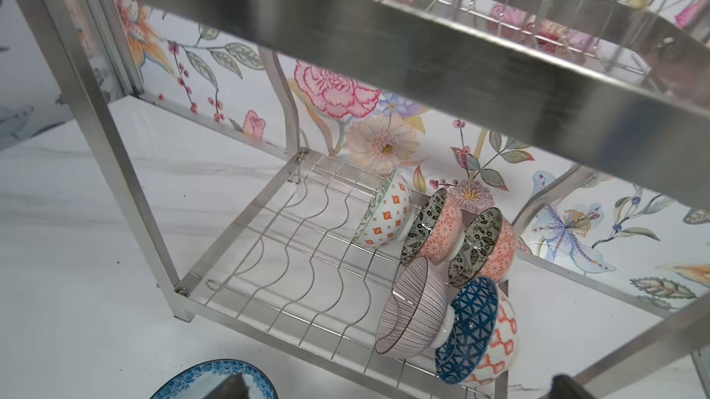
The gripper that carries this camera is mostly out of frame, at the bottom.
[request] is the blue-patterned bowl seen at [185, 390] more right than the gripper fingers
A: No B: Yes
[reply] A
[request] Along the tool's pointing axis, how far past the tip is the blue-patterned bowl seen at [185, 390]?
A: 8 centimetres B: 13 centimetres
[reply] B
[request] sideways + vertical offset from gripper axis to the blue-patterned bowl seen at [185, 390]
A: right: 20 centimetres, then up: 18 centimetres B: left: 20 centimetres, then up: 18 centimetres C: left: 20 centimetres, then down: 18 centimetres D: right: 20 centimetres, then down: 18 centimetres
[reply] C
